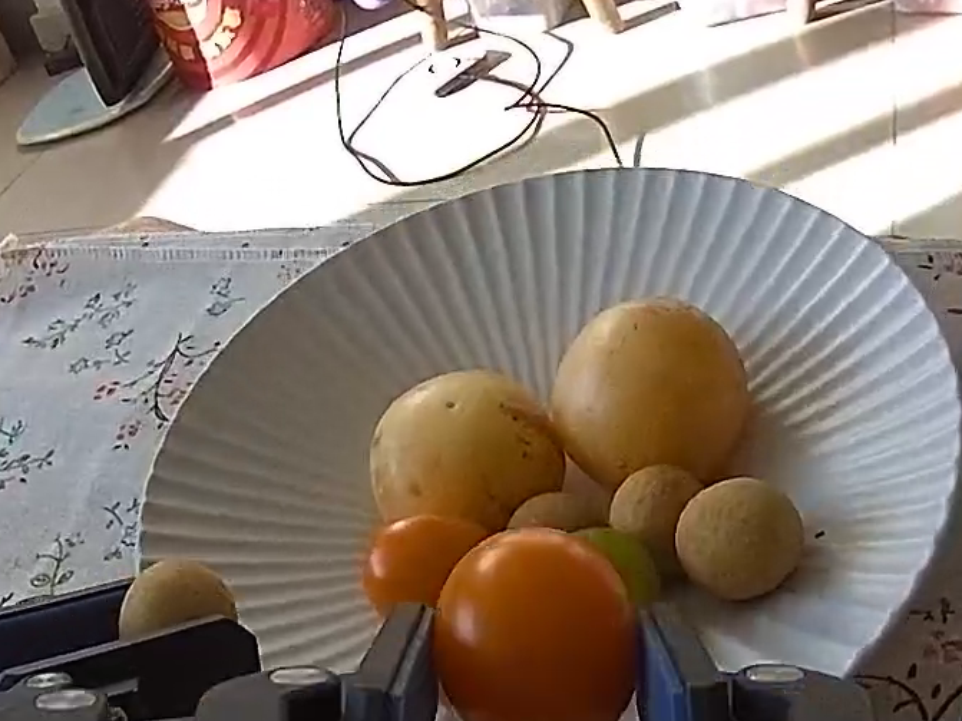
Which statement about distance from the camera is false: the brownish-green round fruit at pixel (651, 383) is nearer or the orange tomato at pixel (539, 628) is nearer? -> the brownish-green round fruit is nearer
Sweeping a ruler's edge bottom-to-top across the picture, which object does it meet first, the orange tomato at pixel (539, 628) or the brownish-green round fruit at pixel (651, 383)? -> the orange tomato
If the brownish-green round fruit at pixel (651, 383) gets towed away from the middle of the image, which side goes first, right or left? -> right
Which direction, right or left, would you tug the brownish-green round fruit at pixel (651, 383) to get it nearer the middle of the image? -> left
